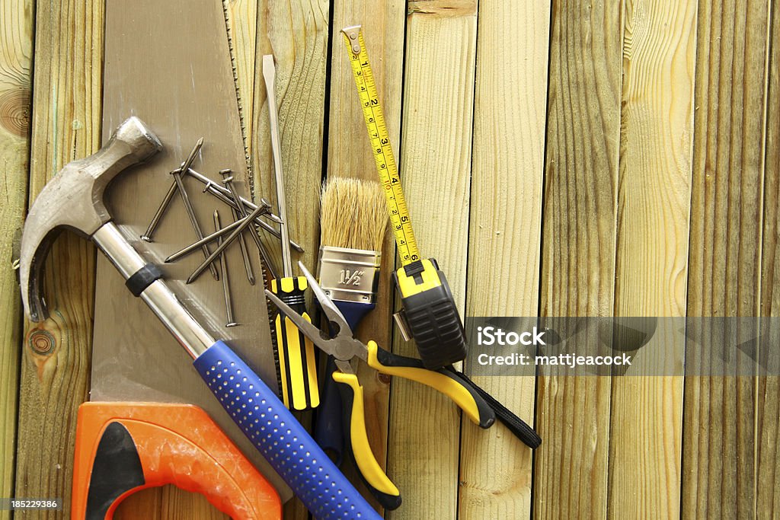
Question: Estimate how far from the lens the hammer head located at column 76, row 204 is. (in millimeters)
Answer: ~561mm

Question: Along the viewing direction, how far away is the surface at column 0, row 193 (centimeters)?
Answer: ~58.9cm

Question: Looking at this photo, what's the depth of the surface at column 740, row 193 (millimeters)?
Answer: ~601mm

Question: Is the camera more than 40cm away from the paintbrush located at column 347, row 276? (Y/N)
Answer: Y

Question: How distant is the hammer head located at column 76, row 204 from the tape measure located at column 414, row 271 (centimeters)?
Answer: ~21.6cm

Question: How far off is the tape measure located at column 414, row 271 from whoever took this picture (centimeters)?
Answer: ~55.7cm

